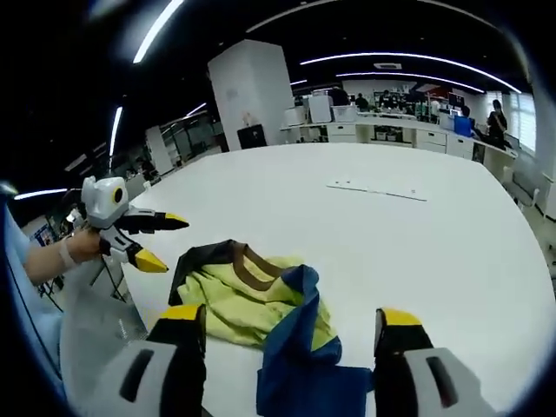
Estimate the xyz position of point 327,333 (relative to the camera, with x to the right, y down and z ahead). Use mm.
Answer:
(46, 128, 181)

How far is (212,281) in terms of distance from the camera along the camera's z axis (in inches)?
9.91

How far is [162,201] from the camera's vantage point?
0.83m

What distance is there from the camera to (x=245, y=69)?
2.08 metres

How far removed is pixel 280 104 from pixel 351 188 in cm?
289.7

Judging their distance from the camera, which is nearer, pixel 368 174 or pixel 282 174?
pixel 368 174

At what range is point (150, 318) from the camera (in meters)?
0.25

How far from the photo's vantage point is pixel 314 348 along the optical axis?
6.33 inches

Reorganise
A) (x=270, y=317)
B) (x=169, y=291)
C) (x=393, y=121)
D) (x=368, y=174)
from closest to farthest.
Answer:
(x=270, y=317)
(x=169, y=291)
(x=368, y=174)
(x=393, y=121)

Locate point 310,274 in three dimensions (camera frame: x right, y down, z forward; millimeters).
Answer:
(27, 60, 206)

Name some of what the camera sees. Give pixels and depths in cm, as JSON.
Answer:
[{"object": "table", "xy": [416, 261], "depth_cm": 24.7}, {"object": "strip", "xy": [378, 189], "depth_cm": 45.5}, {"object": "garment", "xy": [234, 299], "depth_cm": 24.9}]

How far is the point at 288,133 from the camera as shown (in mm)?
2829

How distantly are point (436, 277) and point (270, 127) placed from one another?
2.89m

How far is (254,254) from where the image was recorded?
0.997ft

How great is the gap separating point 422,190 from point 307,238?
37.0cm

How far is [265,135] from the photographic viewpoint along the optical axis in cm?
253.8

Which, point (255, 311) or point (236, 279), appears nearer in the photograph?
point (255, 311)

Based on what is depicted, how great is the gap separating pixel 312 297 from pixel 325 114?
97.36 inches
